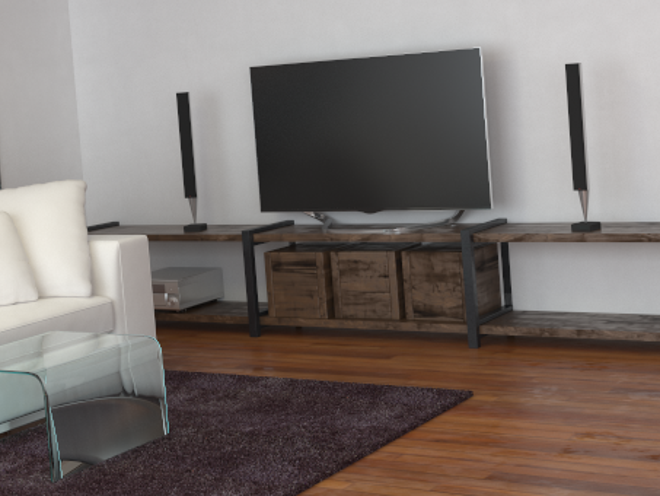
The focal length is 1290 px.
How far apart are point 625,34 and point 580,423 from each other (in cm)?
186

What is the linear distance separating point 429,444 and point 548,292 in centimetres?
172

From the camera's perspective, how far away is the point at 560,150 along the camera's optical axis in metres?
5.58

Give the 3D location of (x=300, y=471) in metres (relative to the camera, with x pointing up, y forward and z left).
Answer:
(-0.66, 3.93, 0.09)

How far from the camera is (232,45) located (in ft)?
21.1

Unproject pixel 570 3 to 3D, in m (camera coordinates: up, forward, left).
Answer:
(1.04, 5.45, -1.03)

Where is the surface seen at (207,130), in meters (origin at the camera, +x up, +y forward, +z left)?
(0.60, 6.59, 0.62)

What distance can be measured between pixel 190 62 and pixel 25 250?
5.88ft

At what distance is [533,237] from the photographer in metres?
5.33

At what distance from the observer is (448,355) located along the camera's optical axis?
543 centimetres

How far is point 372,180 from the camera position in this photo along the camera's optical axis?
19.3 ft

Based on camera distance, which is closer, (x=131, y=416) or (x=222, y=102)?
(x=131, y=416)

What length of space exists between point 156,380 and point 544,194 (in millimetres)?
2066

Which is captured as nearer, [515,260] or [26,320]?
[26,320]

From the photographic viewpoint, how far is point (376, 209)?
5891 mm

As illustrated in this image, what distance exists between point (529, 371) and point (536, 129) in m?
1.16

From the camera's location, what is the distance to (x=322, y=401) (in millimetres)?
4745

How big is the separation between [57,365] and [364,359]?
5.58 ft

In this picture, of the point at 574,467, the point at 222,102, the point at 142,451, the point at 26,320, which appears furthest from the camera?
the point at 222,102

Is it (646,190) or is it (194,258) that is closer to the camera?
(646,190)

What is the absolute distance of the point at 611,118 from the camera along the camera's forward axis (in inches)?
214

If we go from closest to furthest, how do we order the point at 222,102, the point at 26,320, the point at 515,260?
the point at 26,320, the point at 515,260, the point at 222,102

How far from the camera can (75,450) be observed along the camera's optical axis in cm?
411
